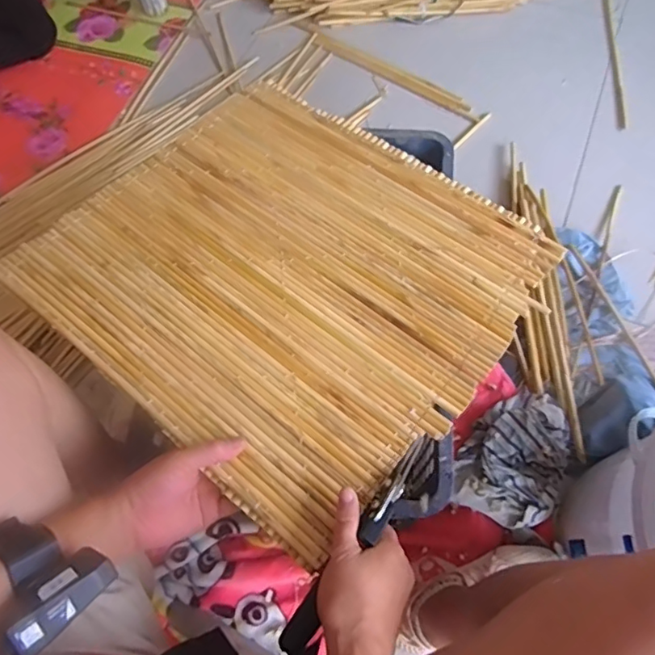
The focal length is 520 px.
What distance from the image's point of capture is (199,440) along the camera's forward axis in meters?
0.49

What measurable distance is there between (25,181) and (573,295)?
1096 millimetres

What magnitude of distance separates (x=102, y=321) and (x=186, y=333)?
0.09 meters

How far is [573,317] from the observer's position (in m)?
0.88

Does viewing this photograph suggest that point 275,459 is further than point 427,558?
No

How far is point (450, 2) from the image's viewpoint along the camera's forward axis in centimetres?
122.4

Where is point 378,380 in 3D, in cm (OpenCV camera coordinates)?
(5.1, 5.3, 52.4)

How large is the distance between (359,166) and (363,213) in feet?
0.24

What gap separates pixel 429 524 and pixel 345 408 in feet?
1.13

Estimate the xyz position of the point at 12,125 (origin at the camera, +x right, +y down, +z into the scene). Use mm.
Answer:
(-709, -456, 1169)

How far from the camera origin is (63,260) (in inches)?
23.03

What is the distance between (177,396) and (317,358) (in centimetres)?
14.2

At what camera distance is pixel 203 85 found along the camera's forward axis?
1175 millimetres

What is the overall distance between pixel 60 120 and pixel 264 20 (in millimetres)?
541

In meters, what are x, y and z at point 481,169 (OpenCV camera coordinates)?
(0.311, -0.319, 1.032)

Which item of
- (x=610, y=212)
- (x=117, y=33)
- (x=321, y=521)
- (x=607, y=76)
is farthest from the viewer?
(x=117, y=33)

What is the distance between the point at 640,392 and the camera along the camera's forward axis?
76.9cm

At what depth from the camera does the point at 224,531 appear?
74.7cm

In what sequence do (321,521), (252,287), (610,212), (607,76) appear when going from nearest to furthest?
(321,521)
(252,287)
(610,212)
(607,76)

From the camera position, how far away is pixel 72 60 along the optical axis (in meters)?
1.24

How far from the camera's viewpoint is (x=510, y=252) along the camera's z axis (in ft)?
1.94

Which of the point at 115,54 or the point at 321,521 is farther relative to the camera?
the point at 115,54
